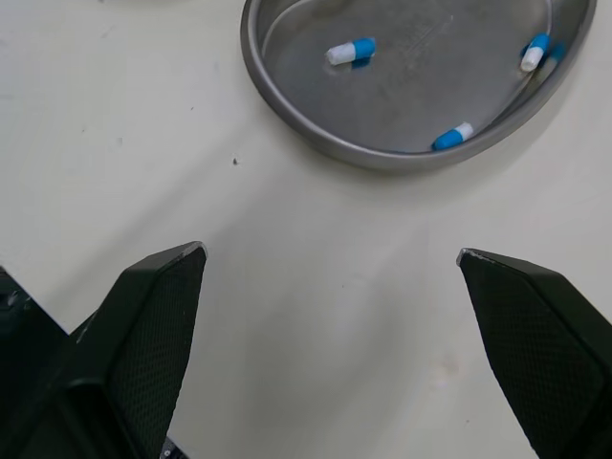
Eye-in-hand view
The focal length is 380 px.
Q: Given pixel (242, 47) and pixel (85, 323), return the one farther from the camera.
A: pixel (242, 47)
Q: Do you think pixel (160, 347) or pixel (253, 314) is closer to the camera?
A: pixel (160, 347)
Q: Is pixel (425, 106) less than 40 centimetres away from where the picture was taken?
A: yes
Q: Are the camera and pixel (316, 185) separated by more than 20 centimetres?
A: no
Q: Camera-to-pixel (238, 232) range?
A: 14.9 centimetres
